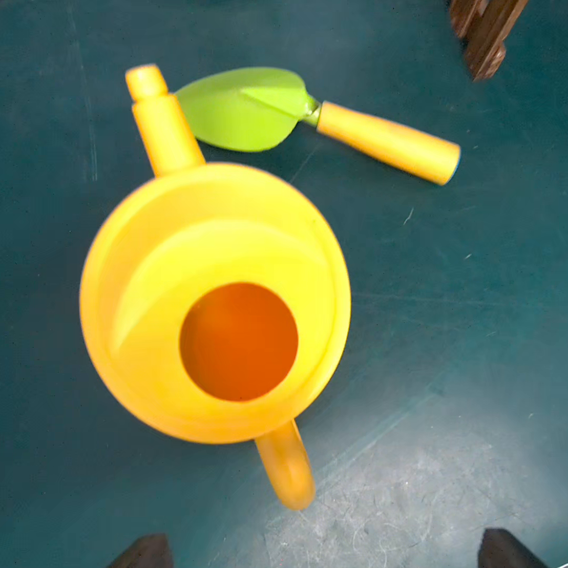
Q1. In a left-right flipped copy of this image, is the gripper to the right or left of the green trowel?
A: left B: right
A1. A

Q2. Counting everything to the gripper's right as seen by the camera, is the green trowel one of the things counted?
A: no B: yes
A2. A

